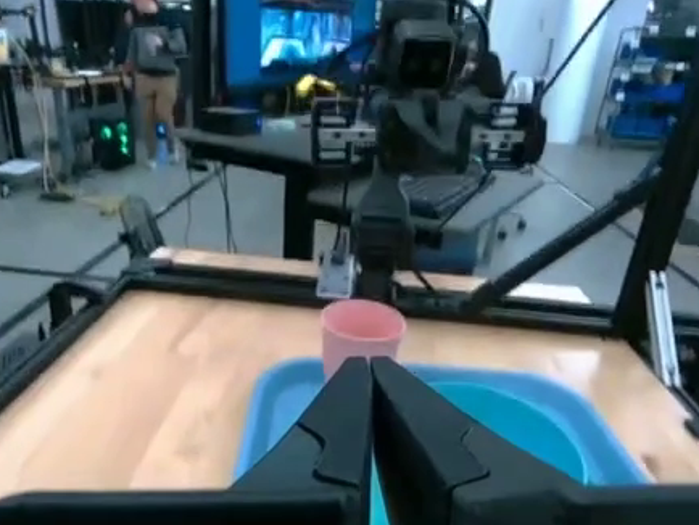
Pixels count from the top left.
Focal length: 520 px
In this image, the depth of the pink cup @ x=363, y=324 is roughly 53.7 centimetres.
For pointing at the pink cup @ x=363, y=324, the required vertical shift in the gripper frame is down.
